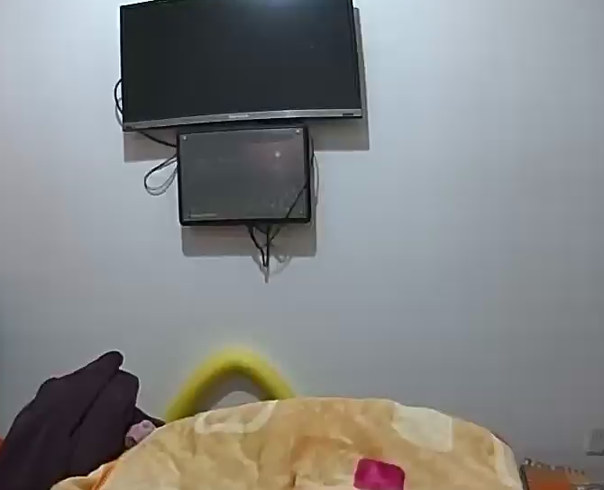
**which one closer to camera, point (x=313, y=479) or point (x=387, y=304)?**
The closer one is point (x=313, y=479).

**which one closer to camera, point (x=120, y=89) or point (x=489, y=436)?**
The closer one is point (x=489, y=436).

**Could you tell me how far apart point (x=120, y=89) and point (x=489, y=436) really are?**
I get 1.48 m.

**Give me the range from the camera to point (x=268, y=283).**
I'd say 1.73 m.

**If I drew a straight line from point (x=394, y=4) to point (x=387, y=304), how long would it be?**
The distance is about 0.97 m.

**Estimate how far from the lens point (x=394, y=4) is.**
1.68 m or so.

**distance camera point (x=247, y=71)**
1.63 m, roughly.

